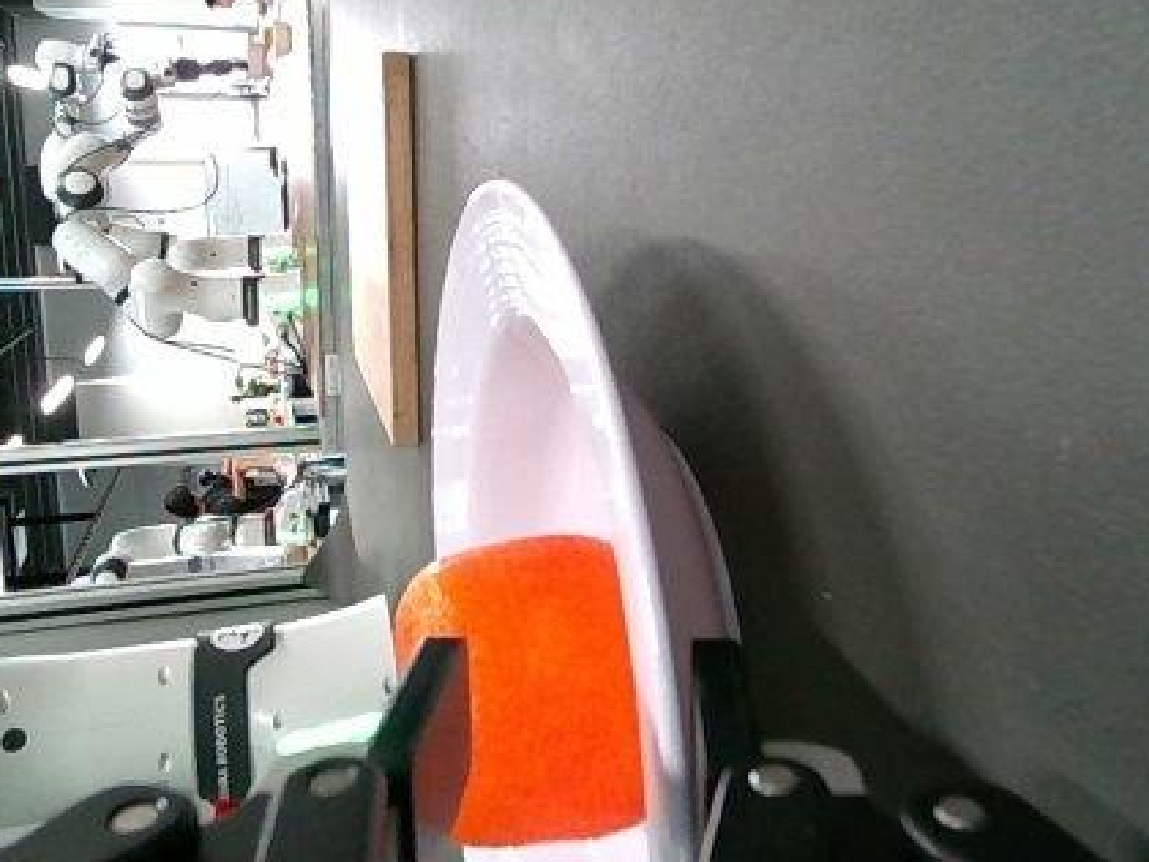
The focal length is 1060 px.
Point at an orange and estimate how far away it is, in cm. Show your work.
Position in the image: (547, 680)
Edge pixels: (496, 543), (544, 842)
Apparent span = sqrt((544 - 496)**2 + (842 - 543)**2) = 303 px
True span ~ 6.0 cm
Distance = focal length * true span / apparent span = 1060 * 6.0 / 303 = 21.0 cm
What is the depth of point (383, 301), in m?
0.678
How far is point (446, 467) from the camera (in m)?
0.321
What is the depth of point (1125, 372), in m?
0.108
